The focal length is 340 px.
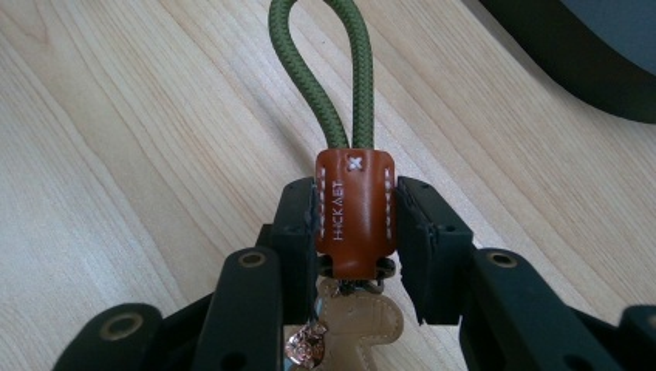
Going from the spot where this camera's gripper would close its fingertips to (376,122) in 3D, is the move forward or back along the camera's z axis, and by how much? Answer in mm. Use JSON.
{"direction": "forward", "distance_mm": 43}

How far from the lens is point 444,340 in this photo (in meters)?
0.139

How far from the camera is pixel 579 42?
0.142 m

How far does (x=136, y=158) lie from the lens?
14.9 cm

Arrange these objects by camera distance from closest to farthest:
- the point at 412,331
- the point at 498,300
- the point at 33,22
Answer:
the point at 498,300 → the point at 412,331 → the point at 33,22

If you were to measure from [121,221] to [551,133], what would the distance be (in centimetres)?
19.9

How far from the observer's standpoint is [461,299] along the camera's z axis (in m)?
0.075

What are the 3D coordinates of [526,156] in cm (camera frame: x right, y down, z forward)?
(9.2, -1.3, 15.5)

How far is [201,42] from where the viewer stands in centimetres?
16.1

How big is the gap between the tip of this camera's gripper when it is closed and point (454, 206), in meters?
0.060

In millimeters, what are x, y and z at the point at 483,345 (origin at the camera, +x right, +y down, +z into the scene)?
(31, 32, 66)

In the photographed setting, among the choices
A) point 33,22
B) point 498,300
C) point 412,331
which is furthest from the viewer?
point 33,22

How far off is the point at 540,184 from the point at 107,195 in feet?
0.636

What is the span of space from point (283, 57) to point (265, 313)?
0.235 feet

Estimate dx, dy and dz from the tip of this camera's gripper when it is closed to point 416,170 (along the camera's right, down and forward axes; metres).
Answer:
(0.032, -0.013, 0.040)

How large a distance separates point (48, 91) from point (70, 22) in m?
0.036

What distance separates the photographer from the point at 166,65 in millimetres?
158

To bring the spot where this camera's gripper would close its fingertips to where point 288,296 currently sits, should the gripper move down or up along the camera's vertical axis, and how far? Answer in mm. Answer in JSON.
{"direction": "down", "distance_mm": 19}

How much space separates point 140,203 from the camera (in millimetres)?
146

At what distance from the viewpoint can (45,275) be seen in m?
0.139

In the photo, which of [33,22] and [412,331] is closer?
[412,331]

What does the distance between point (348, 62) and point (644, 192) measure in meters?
0.149

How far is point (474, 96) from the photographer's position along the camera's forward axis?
0.160 metres

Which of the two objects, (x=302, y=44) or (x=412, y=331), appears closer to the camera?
(x=412, y=331)

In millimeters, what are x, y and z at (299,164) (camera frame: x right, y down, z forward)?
(-13, -9, 151)

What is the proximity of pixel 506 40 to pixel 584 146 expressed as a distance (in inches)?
2.47
